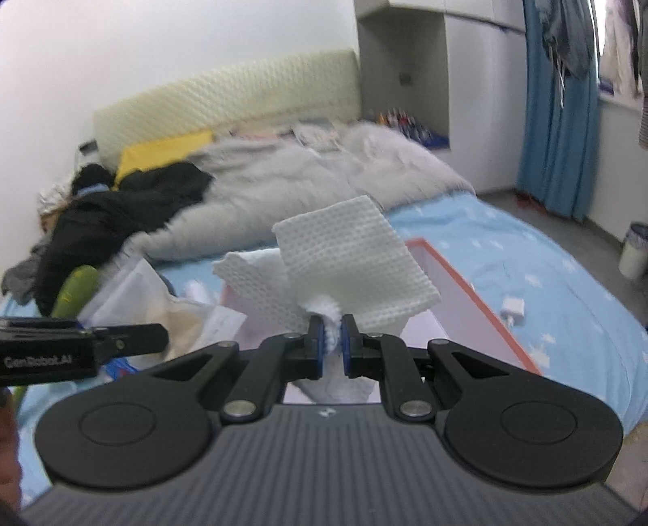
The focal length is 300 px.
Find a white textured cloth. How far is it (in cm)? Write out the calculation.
Position in the image: (340, 260)
Edges: (274, 321), (397, 235)
Size in the image = sqrt((397 - 274)^2 + (321 - 235)^2) = 150 px
Actual size: about 7.5 cm
Depth = focal length * actual size / size in the image = 300 * 7.5 / 150 = 15.0 cm
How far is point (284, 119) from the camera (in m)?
1.777
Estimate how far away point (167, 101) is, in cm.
154.2
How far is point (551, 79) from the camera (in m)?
1.358
